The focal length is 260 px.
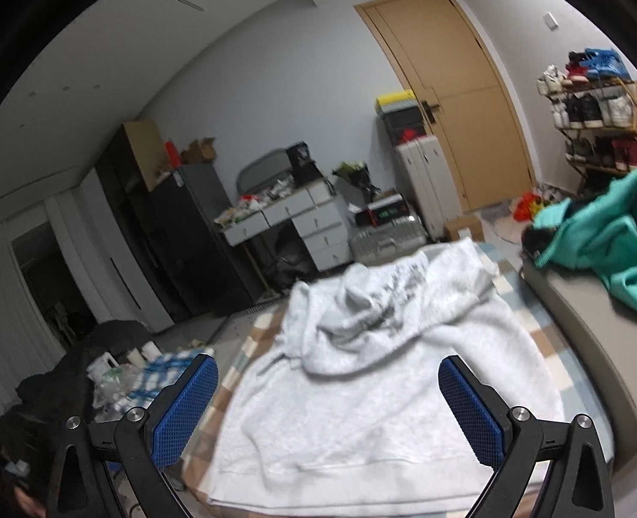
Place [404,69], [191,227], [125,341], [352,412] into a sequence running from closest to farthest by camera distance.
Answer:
[352,412] < [125,341] < [404,69] < [191,227]

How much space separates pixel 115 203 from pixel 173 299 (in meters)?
1.279

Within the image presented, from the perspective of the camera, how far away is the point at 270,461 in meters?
0.295

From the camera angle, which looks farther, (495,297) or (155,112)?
(155,112)

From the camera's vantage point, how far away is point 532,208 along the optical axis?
4.206 ft

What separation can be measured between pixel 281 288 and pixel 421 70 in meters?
2.179

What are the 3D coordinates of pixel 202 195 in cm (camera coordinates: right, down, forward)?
(-97.5, -54.8, 202.3)

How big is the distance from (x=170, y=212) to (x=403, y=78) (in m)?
2.209

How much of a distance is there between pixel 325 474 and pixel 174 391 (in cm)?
27.0

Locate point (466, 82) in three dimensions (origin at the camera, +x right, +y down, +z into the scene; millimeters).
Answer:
(1146, -1439, 1506)

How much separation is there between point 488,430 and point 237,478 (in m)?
0.388

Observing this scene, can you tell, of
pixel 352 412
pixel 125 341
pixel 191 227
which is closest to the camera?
pixel 352 412

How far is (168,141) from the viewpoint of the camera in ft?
7.418

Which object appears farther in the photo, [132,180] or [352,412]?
[132,180]

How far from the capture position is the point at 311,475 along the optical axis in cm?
24.3

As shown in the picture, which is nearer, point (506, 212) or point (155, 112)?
point (506, 212)

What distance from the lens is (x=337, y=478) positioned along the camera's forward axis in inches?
8.91

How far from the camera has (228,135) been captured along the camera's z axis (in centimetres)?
213.6

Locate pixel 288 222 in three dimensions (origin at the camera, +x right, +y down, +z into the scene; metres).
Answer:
(-0.249, -0.304, 2.197)

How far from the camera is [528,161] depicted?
1.601 metres

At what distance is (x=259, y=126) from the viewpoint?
6.719 ft

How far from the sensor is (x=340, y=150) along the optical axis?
200.2 centimetres

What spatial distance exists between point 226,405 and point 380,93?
2156mm
